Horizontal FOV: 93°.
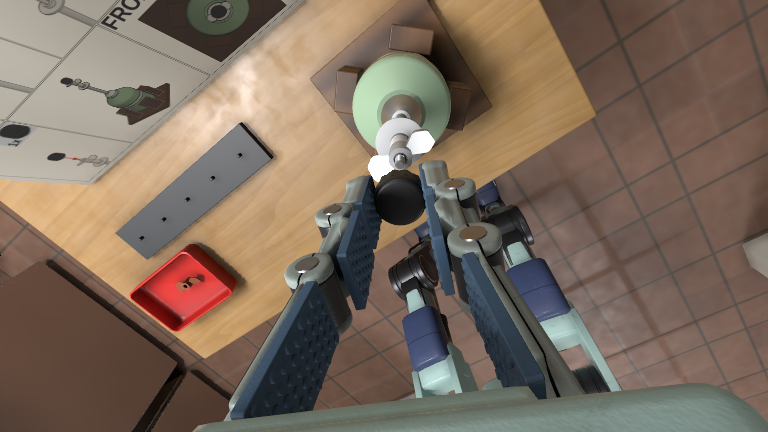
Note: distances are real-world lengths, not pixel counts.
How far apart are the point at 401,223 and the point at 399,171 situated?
0.084ft

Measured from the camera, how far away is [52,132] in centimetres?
40.9

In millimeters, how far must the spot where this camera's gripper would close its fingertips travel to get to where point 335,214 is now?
34

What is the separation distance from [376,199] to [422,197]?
0.072 ft

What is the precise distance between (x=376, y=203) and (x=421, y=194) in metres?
0.022

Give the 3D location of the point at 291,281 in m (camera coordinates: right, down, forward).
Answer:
(-0.028, 0.020, 0.113)

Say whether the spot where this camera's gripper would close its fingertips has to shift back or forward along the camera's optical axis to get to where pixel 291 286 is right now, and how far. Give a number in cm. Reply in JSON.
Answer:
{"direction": "back", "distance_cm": 5.6}

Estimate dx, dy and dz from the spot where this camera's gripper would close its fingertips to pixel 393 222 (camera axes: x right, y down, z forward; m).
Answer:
(-0.003, 0.007, 0.010)

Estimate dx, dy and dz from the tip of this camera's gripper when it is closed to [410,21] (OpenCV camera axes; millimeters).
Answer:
(22, -214, 241)

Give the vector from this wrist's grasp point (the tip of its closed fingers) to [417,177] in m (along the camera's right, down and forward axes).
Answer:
(0.009, -0.015, 0.009)

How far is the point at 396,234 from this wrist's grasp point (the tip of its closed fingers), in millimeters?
380

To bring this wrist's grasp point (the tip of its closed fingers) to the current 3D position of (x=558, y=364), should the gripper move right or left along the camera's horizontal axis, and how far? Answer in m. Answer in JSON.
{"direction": "right", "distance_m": 0.027}

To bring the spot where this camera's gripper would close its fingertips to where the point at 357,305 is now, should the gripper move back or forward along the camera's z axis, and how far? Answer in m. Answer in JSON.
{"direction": "back", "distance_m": 0.040}

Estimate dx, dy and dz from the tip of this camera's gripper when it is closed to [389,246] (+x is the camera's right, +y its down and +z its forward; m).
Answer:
(0.014, 0.124, 1.279)

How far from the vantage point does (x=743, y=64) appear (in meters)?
1.102

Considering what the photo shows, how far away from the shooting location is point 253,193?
0.530 meters

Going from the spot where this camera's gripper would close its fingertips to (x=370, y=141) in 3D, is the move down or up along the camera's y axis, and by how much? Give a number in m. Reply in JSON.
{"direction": "up", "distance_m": 0.070}

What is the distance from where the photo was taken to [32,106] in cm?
36.7

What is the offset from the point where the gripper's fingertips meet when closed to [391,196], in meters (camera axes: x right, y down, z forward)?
(-0.004, -0.006, 0.004)

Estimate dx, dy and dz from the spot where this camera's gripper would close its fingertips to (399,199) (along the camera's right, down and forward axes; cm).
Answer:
(0.0, -0.4, 0.4)
